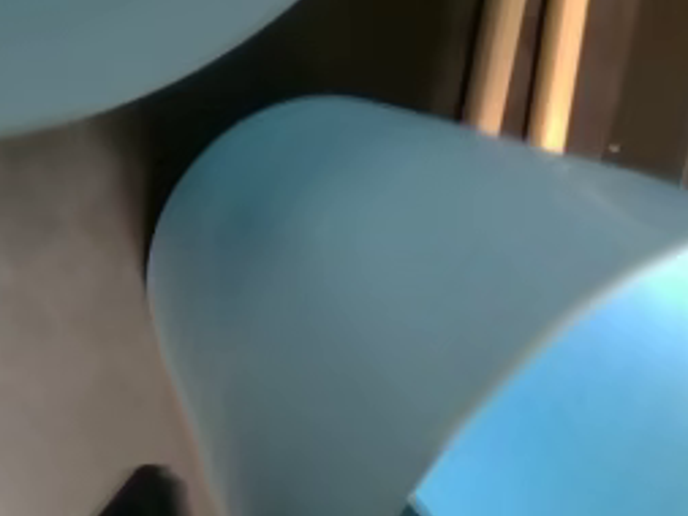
Pixel column 384, row 378 is how far from the camera? Use a full sentence.
Seen from the camera, pixel column 384, row 378 lies at a depth of 7.7 cm.

Tell me how far it is between pixel column 384, row 378 and pixel column 376, row 359. Use a full sentence.
From pixel column 384, row 378 to pixel column 376, row 359 it is 0.3 cm.

I need to know: is pixel column 221, row 229 over 20 cm from the camera? Answer yes or no.
no

